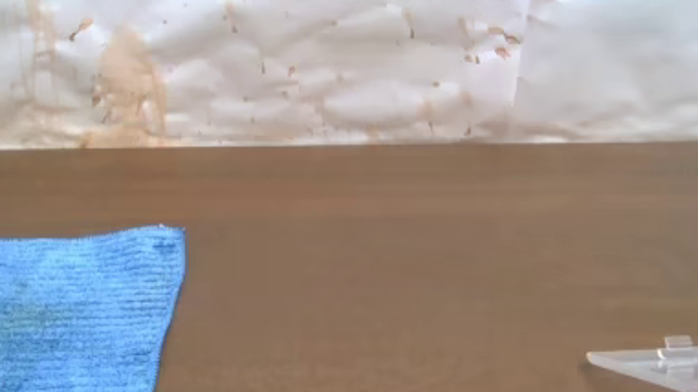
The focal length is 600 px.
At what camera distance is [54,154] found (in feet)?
1.87

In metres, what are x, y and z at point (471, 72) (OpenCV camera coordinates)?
(0.121, -0.123, 0.617)

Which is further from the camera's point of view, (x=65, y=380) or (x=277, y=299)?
(x=277, y=299)

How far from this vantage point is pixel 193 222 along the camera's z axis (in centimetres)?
47.3

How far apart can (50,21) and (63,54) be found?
3.1 centimetres

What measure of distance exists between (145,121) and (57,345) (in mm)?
306

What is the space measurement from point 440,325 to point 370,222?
130 millimetres

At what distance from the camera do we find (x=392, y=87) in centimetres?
61.1

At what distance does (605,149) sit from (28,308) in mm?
565

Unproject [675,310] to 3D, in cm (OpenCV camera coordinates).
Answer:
(21.3, 7.6, 41.2)

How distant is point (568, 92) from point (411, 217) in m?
0.26

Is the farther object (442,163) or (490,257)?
(442,163)

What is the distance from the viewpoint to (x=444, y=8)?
0.59m

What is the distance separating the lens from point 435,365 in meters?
0.35

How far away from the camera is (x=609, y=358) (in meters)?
0.36

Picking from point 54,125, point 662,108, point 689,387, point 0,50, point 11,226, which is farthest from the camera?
point 662,108

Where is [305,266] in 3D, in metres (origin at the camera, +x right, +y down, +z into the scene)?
(-0.033, 0.051, 0.427)

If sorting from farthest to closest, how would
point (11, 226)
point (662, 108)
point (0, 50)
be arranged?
point (662, 108) → point (0, 50) → point (11, 226)

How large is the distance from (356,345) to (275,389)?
61 millimetres

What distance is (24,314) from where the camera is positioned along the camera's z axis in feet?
1.16

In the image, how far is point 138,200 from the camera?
0.50m

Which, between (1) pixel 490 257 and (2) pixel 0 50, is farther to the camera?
(2) pixel 0 50

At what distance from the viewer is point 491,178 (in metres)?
0.57
